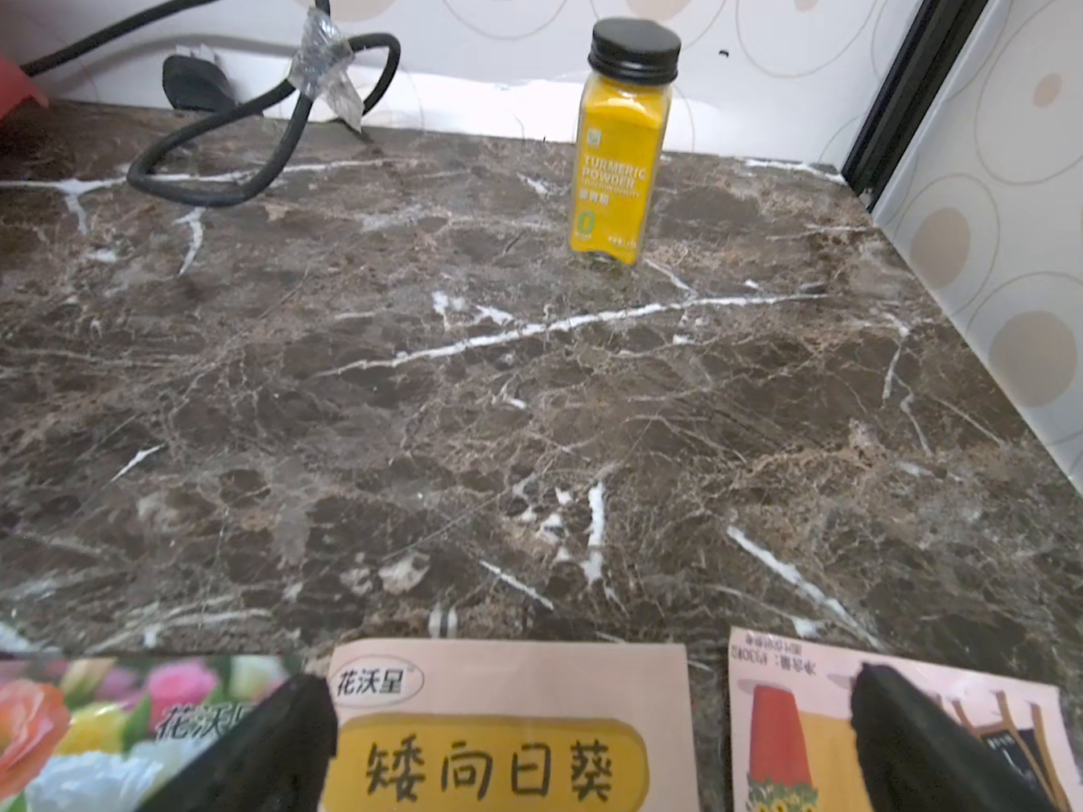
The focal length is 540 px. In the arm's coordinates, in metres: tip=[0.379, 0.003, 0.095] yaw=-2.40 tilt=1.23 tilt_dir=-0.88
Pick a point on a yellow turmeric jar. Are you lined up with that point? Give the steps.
Yellow turmeric jar: pixel (619, 152)
Where the gripper would land if it went straight down: (556, 791)
Offset right in the image ≈ 0.014 m
Offset up in the image ≈ 0.234 m
Image right, in the arm's axes = (cos(yaw), sin(yaw)) = (cos(-2.40), sin(-2.40)) = (-0.737, -0.675)
Image up, in the arm's axes = (-sin(yaw), cos(yaw)) = (0.675, -0.737)
Move = offset right × image right + offset up × image up = 0.014 × (-0.737, -0.675) + 0.234 × (0.675, -0.737) = (0.148, -0.182) m
New position = tip + move = (0.379, 0.003) + (0.148, -0.182) = (0.527, -0.179) m
Length of the move = √(0.148² + (-0.182)²) = 0.235 m
Lined up (within 0.02 m)? 0.235 ≥ 0.02, so no
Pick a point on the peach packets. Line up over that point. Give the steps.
Peach packets: pixel (506, 746)
Where the gripper would land if it went straight down: (556, 791)
Offset right in the image ≈ -0.015 m
Offset up in the image ≈ 0.010 m
Image right, in the arm's axes = (cos(yaw), sin(yaw)) = (cos(-2.40), sin(-2.40)) = (-0.737, -0.675)
Image up, in the arm's axes = (-sin(yaw), cos(yaw)) = (0.675, -0.737)
Move = offset right × image right + offset up × image up = -0.015 × (-0.737, -0.675) + 0.010 × (0.675, -0.737) = (0.018, 0.003) m
New position = tip + move = (0.379, 0.003) + (0.018, 0.003) = (0.397, 0.006) m
Length of the move = √(0.018² + 0.003²) = 0.018 m
Already lined up (within 0.02 m)? 0.018 < 0.02, so yes
